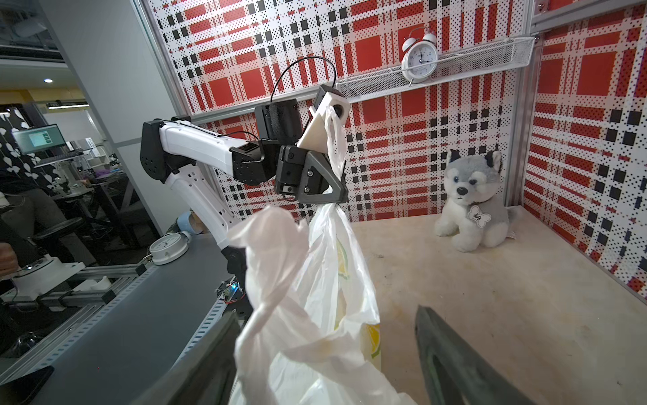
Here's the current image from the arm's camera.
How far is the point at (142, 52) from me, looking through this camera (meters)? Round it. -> 0.75 m
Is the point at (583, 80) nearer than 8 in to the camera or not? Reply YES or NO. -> NO
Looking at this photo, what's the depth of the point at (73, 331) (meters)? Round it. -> 0.62 m
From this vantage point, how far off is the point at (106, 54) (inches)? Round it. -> 31 in
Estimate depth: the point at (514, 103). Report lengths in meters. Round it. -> 0.63 m
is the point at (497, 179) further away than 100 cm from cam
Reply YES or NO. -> NO
